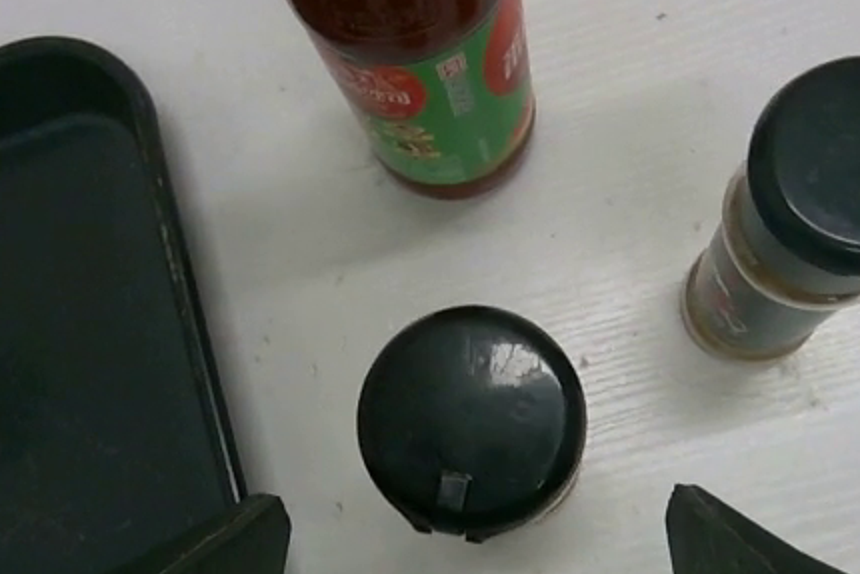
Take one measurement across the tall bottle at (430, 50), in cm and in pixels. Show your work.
Physical size: about 4.9 cm
Endpoints: (327, 63), (524, 40)
Size in pixels = sqrt((524 - 327)^2 + (63 - 40)^2) = 198 px
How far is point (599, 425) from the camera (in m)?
0.24
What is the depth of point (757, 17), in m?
0.26
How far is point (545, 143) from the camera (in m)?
0.26
